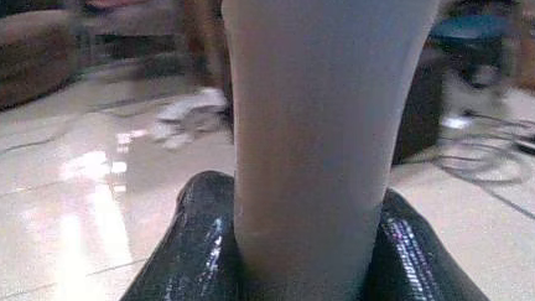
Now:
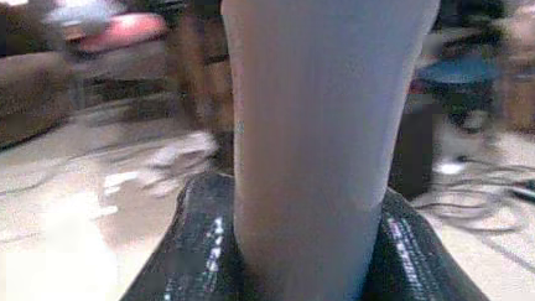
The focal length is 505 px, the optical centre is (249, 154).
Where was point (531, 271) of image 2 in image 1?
[532, 220]
